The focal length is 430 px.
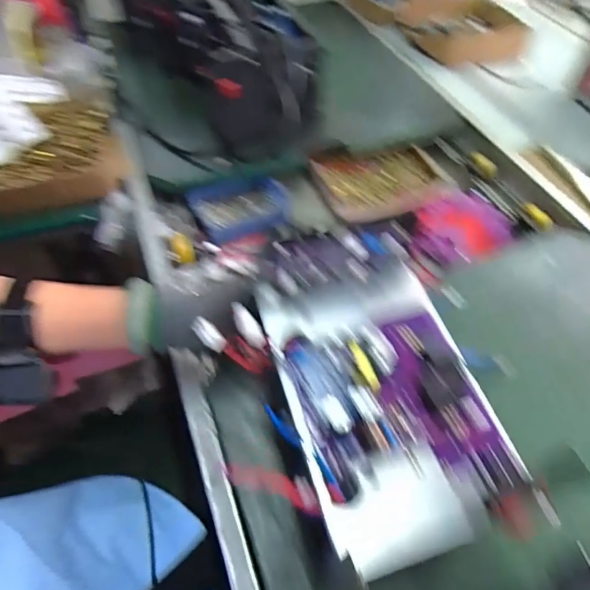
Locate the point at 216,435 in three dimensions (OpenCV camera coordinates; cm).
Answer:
(-8.0, 14.3, 45.5)

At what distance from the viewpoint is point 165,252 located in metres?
0.628

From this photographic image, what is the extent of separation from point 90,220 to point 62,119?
0.585ft

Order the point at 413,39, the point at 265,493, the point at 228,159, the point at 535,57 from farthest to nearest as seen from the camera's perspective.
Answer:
1. the point at 535,57
2. the point at 413,39
3. the point at 228,159
4. the point at 265,493

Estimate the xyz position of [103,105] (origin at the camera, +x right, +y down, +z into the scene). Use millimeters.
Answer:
(-323, -320, 730)

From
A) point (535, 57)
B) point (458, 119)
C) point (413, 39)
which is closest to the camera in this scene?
point (458, 119)

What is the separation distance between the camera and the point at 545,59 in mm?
1193

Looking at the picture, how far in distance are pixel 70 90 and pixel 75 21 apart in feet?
1.018

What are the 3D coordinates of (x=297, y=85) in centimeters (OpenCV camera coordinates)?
(0.5, -33.4, 67.3)

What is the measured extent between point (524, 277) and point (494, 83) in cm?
58.2

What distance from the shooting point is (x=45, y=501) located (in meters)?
0.440

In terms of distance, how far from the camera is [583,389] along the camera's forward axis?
0.503 meters

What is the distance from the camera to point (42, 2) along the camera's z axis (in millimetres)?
839

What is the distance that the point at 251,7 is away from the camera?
720mm

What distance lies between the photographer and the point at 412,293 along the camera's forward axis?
39.8 cm

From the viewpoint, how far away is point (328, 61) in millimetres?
668

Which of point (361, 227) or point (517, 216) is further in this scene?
point (517, 216)

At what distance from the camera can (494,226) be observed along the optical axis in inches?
27.77

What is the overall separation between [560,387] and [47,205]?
0.714 metres

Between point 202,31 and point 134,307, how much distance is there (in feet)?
1.819

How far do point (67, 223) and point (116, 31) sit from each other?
2.196 ft

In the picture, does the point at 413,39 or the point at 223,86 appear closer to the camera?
the point at 223,86

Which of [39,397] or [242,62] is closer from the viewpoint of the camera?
[39,397]
